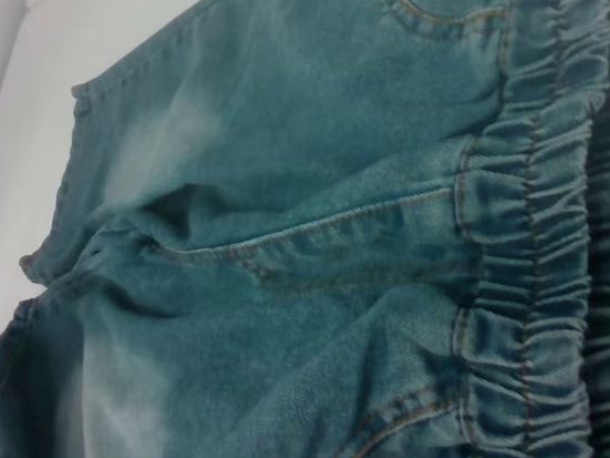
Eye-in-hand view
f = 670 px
**In three-dimensional space, how far apart are the spot at pixel [68, 183] and the spot at pixel [435, 272]?**
44.4 centimetres

**camera to the spot at pixel [468, 143] distance pls**
24.6 centimetres

**The spot at pixel [39, 161] vs the spot at pixel [239, 54], which is nearer the lens?**
The spot at pixel [239, 54]

